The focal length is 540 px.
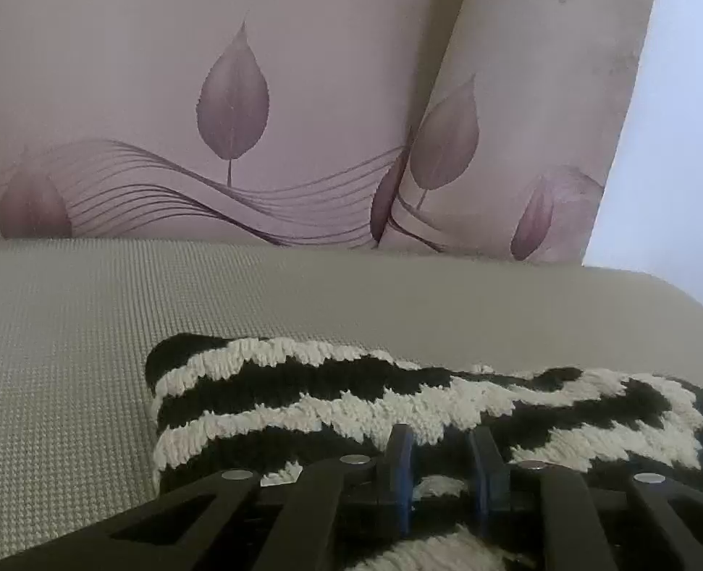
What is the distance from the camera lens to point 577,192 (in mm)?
504

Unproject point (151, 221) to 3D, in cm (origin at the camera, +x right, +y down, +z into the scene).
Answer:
(-14.5, -4.7, 36.9)

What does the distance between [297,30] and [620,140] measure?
0.351 m

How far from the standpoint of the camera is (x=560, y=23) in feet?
1.239

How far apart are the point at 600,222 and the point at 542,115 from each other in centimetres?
17.9

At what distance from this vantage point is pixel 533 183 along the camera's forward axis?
46.6 cm

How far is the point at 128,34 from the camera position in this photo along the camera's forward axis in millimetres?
298

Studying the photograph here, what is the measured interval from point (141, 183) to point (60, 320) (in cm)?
13.0

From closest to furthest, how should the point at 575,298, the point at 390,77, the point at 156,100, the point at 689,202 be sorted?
the point at 156,100, the point at 390,77, the point at 575,298, the point at 689,202

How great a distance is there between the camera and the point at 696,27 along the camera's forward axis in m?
0.464

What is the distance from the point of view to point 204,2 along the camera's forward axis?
311 mm

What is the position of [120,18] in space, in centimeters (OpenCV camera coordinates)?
(-15.1, -16.8, 29.0)

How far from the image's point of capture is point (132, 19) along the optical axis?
0.295 metres

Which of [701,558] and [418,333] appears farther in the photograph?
[418,333]

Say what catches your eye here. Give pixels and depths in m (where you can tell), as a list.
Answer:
- fuzzy black-and-cream striped garment (441,411)
- beige seat cushion (7,382): 0.203 m

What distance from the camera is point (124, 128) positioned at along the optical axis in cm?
32.9

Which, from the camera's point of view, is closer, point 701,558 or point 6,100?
point 701,558

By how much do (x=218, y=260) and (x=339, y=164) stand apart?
0.391 feet
